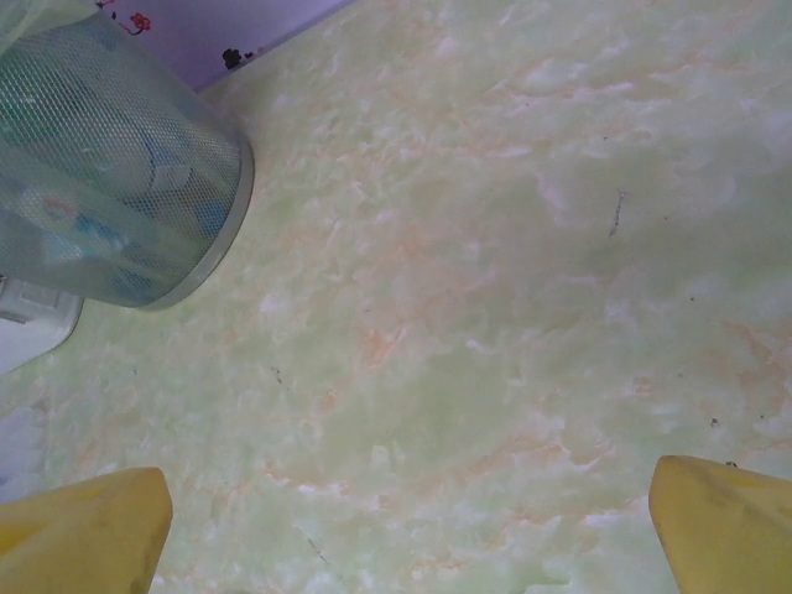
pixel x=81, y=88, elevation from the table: 0.156 m
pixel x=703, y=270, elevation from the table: 0.000 m
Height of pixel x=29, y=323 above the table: 0.044 m
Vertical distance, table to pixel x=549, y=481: 0.000 m
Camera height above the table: 0.257 m
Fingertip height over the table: 0.170 m
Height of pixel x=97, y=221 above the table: 0.107 m
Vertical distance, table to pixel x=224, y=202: 0.025 m
